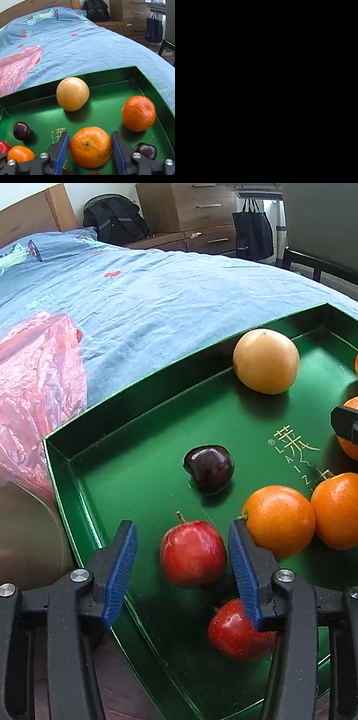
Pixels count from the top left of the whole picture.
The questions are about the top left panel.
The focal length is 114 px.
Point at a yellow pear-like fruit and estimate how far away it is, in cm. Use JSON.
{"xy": [73, 93], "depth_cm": 15.4}
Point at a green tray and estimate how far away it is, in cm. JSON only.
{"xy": [160, 107], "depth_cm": 13.9}
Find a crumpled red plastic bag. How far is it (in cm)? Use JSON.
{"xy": [1, 73], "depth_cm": 31.5}
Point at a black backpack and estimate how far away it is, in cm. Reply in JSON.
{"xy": [96, 8], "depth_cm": 107.5}
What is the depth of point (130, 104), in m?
0.127
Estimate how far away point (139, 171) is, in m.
0.059
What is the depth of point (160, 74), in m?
0.204
